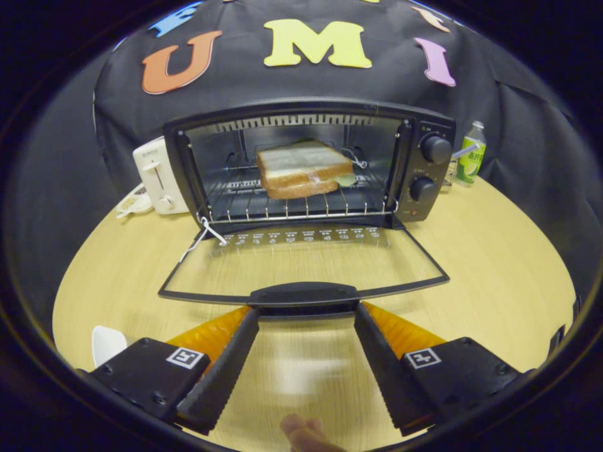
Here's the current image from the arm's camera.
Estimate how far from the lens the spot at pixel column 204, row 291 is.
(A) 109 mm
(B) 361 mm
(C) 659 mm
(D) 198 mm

D

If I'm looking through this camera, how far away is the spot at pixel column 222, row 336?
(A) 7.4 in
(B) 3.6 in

B

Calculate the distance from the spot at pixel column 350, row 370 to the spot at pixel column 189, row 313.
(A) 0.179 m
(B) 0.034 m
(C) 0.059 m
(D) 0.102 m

A

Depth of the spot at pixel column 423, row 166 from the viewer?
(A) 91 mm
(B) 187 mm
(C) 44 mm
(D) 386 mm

B

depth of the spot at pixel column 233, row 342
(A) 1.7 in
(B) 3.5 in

B

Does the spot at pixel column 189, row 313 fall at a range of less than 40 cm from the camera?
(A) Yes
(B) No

A

